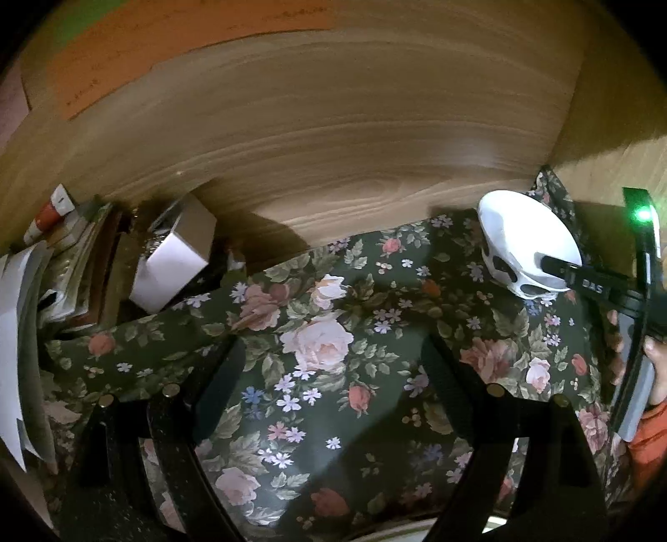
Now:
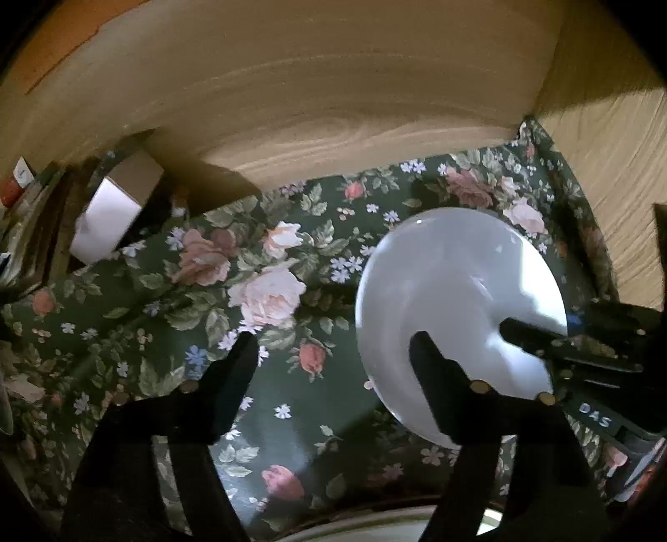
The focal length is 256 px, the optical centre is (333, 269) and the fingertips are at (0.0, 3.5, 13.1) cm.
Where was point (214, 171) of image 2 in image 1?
[265, 224]
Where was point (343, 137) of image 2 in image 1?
[384, 196]
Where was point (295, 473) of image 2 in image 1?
[341, 494]
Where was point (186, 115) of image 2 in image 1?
[242, 170]
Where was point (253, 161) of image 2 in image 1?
[302, 216]
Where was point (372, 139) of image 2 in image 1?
[409, 198]
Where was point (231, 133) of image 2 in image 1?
[284, 189]
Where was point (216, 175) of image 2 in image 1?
[267, 228]
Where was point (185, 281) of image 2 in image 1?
[239, 327]
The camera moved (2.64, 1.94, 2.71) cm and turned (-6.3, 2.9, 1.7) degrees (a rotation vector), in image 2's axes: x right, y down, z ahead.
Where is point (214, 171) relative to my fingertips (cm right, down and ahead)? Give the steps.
In image 1: (265, 224)
Lens distortion: too large to triangulate
Depth by eye ≈ 19.6 cm
Right of the camera ≈ -10.4 cm
Down from the camera ≈ -8.5 cm
From the fingertips = (right, down, depth) − fingertips = (-10.4, -8.5, 19.6) − (0.0, 3.5, 13.1) = (-10.4, -12.0, 6.5) cm
Between the fingers? no
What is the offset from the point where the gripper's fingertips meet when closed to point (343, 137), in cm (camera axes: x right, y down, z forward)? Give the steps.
In image 1: (384, 196)
Lens distortion: too large to triangulate
Depth by eye ≈ 21.2 cm
Right of the camera ≈ 0.9 cm
Down from the camera ≈ -12.0 cm
From the fingertips = (right, down, depth) − fingertips = (0.9, -12.0, 21.2) − (0.0, 3.5, 13.1) = (0.9, -15.5, 8.1) cm
Between the fingers? no
